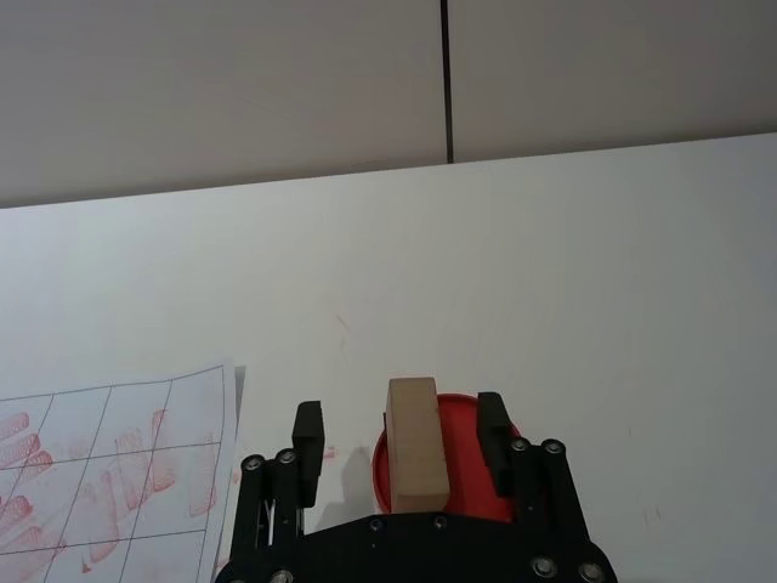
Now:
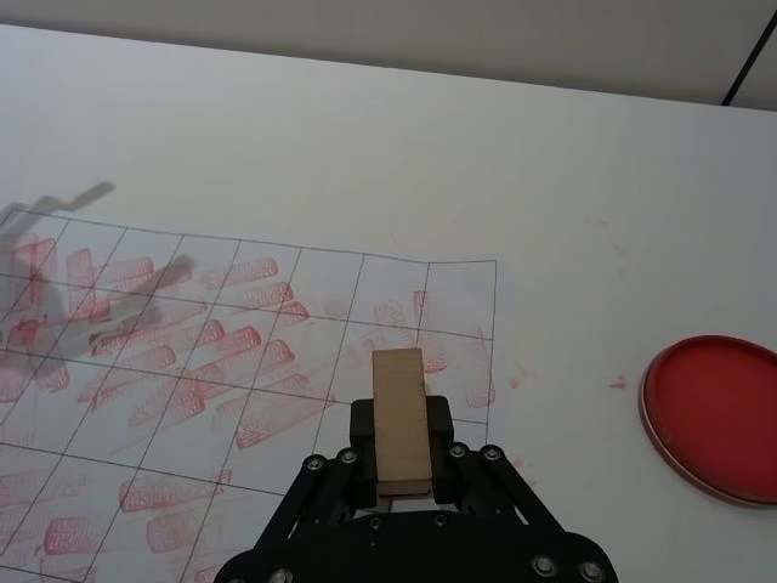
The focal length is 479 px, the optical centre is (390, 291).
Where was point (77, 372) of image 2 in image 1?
out of view
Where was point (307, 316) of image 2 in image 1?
[51, 463]
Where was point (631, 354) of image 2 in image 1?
[343, 423]
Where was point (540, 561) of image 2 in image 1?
on the gripper
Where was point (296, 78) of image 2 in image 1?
[70, 226]
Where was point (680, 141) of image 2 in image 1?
[403, 207]
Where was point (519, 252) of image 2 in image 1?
[252, 349]
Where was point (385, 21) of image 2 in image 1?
[147, 156]
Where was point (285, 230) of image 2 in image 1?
[40, 381]
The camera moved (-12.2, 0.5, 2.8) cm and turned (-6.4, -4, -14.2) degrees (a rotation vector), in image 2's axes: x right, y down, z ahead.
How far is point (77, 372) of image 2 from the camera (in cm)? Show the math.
Same point in image 1: out of view, so can't triangulate
Estimated depth: about 20.5 cm
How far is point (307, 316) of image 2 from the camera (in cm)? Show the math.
Same point in image 1: (51, 463)
Lens distortion: small
Without the rotation = (51, 463) rotated by (6.4, 4, 14.2) degrees = (83, 322)
Parallax in x = 83 - 307 = -224 px
Pixels from centre = 83 - 390 = -307 px
Depth = (focal length * move right - pixels from centre * move ahead) / parallax = (479 * (-12.2) - (-307) * 2.8) / (-224) = (-5843.8 - (-859.6)) / (-224) = -4984.2 / (-224) = 22.3 cm
